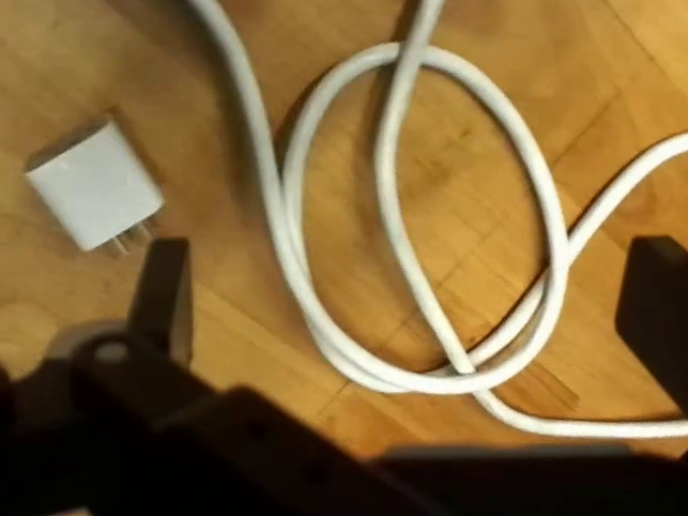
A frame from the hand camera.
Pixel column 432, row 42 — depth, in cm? It's about 36.5 cm away.
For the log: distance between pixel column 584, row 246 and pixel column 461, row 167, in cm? It's about 9.3 cm.
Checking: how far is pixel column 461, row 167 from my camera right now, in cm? I'd say 39.6 cm.
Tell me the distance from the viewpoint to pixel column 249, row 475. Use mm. Maybe 82 mm.
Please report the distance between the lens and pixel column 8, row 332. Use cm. 35.9 cm or so.
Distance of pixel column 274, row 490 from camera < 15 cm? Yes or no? Yes.
